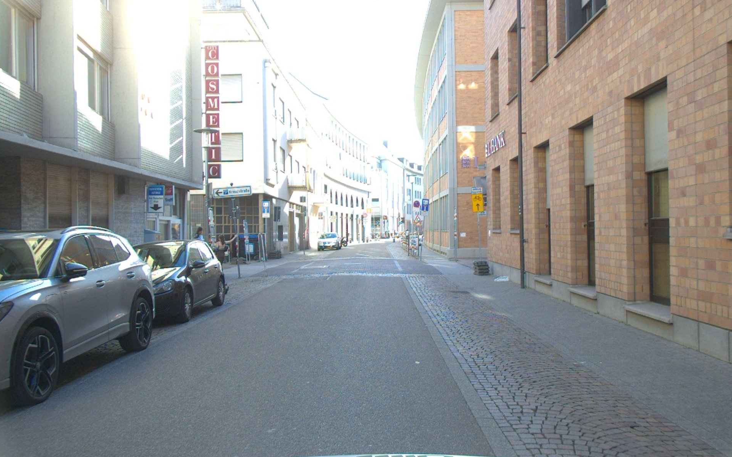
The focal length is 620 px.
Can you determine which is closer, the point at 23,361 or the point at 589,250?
the point at 23,361

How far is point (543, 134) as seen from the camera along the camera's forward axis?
49.8ft

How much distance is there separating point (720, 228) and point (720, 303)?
2.83ft

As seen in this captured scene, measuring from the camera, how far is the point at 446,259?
32.0m

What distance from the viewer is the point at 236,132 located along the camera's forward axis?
3441 centimetres

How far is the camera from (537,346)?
8439mm

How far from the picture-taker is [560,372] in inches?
271

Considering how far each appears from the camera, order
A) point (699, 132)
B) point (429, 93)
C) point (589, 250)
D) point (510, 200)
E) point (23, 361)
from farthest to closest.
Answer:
point (429, 93) → point (510, 200) → point (589, 250) → point (699, 132) → point (23, 361)

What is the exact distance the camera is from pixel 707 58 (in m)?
7.52

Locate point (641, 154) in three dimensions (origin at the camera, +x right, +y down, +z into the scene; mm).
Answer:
(4464, -1145, 9985)

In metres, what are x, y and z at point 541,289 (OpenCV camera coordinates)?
(4.45, 1.47, 15.63)

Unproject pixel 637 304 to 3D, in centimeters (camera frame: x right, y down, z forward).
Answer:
(432, 116, 979)

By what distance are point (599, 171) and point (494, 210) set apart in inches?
384

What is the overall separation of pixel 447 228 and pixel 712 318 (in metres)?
29.3

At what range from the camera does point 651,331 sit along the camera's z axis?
9.20 meters

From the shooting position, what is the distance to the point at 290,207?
44734 mm

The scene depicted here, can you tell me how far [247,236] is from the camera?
104 ft

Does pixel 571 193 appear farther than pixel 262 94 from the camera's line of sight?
No

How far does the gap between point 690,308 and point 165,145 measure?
1619cm

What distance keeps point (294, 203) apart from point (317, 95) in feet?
89.0

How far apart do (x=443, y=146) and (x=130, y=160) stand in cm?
2435

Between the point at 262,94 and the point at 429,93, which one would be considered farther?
the point at 429,93

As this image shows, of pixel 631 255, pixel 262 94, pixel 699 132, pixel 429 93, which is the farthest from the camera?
pixel 429 93
